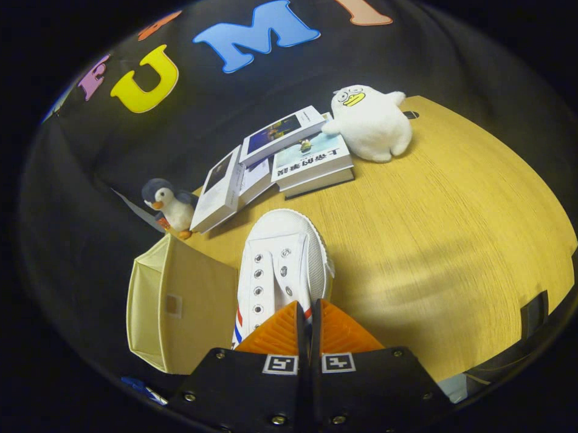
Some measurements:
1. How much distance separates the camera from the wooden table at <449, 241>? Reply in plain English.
The wooden table at <449, 241> is at a depth of 228 millimeters.
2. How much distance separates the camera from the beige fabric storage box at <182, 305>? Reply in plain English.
The beige fabric storage box at <182, 305> is at a depth of 241 millimeters.
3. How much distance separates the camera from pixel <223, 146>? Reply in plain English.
Pixel <223, 146> is at a depth of 755 millimeters.
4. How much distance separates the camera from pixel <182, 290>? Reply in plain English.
Pixel <182, 290> is at a depth of 258 millimeters.
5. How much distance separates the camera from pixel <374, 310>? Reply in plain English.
Pixel <374, 310> is at a depth of 240 millimeters.
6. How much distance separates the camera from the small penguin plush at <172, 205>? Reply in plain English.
The small penguin plush at <172, 205> is at a depth of 542 millimeters.
